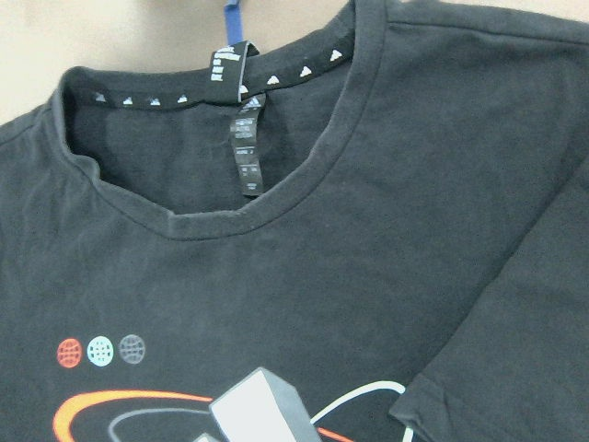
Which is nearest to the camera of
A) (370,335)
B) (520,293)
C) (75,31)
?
(520,293)

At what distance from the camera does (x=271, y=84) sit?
0.801ft

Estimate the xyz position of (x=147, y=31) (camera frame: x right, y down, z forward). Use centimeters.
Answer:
(-9.5, -12.1, 27.3)

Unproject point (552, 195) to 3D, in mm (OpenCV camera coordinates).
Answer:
(122, -11, 202)

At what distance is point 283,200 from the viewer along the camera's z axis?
0.234 m

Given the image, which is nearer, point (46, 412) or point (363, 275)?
point (363, 275)

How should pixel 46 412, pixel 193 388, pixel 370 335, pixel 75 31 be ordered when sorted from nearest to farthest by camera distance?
pixel 370 335 → pixel 193 388 → pixel 46 412 → pixel 75 31

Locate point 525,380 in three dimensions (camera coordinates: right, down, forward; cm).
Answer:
(10.5, 7.4, 19.5)

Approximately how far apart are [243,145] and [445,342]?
14.7 cm

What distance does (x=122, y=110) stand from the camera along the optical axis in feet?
0.891

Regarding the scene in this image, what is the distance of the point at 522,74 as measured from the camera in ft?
0.696

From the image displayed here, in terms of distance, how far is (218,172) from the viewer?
250mm

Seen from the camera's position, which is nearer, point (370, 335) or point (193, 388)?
point (370, 335)

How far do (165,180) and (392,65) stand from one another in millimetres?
147

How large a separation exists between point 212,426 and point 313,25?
23.6 cm

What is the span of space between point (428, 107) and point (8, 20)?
11.88 inches

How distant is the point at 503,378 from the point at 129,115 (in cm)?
25.6

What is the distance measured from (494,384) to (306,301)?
0.098m

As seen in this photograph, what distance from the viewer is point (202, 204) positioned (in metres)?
0.251

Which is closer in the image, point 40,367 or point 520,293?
point 520,293

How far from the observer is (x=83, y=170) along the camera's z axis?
26.9 centimetres

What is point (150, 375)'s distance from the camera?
0.825ft

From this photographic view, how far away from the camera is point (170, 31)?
10.59 inches
